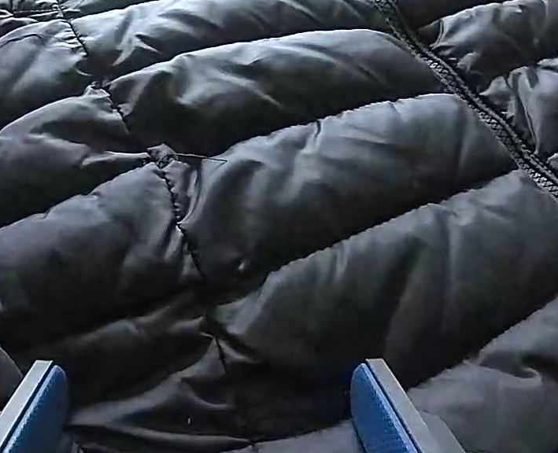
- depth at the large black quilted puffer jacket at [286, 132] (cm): 17
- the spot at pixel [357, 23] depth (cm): 22
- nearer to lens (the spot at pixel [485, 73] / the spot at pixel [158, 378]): spot at pixel [158, 378]
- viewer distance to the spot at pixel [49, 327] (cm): 12
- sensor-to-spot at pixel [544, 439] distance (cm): 12
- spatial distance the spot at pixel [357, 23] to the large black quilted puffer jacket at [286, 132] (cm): 9
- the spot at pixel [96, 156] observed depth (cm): 15
